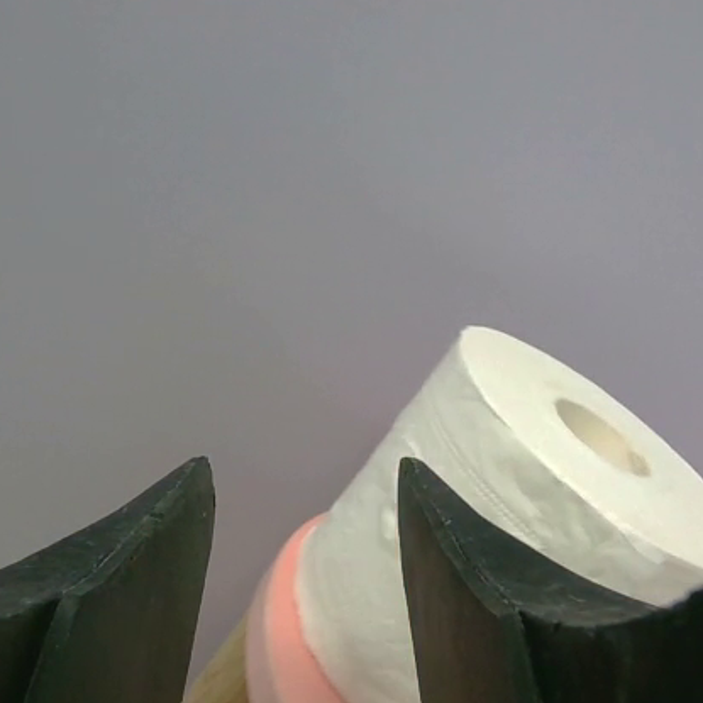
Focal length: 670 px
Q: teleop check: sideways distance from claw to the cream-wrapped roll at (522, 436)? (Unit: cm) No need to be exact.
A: Right by 5 centimetres
